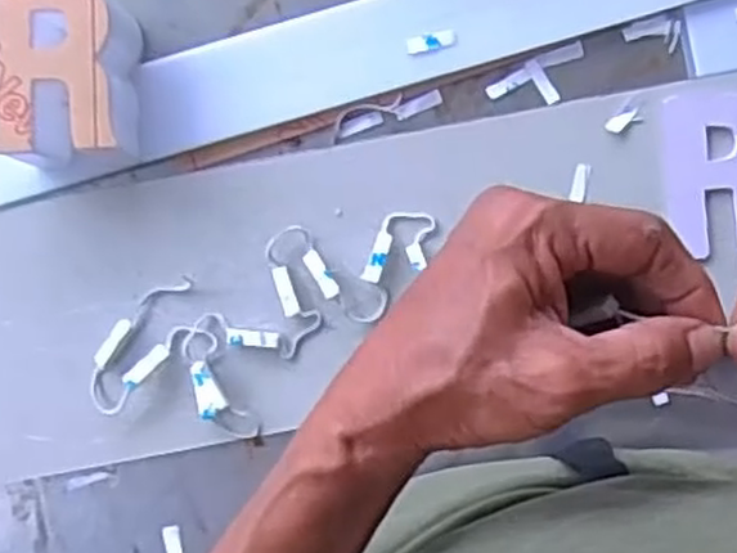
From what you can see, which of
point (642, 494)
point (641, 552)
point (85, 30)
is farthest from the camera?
point (85, 30)

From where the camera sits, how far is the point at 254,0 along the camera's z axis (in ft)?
1.63

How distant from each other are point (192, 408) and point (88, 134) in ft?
0.47

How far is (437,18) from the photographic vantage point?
48.0cm

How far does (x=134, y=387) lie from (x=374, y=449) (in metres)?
0.22

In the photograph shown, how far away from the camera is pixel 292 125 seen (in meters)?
0.50

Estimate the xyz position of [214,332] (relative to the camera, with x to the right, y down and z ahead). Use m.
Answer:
(-0.077, 0.028, 0.495)

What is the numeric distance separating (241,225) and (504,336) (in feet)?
0.75

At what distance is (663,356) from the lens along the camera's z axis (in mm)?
297

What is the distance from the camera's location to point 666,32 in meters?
0.47

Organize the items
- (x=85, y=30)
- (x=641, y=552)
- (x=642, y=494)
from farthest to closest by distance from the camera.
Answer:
(x=85, y=30), (x=642, y=494), (x=641, y=552)

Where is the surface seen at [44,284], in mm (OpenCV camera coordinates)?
(-164, 4, 505)

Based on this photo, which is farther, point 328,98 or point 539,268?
point 328,98

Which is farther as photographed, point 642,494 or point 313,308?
point 313,308

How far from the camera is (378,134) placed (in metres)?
0.49

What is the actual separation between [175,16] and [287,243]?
13.3cm

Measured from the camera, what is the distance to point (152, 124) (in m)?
0.50

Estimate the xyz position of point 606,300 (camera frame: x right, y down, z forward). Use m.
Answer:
(0.083, 0.008, 0.325)

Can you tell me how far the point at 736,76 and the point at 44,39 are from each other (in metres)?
0.34

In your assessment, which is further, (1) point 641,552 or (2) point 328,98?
(2) point 328,98

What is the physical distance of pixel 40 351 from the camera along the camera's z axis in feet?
1.66

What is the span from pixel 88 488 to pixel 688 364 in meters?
0.33

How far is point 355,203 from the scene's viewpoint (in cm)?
48.6
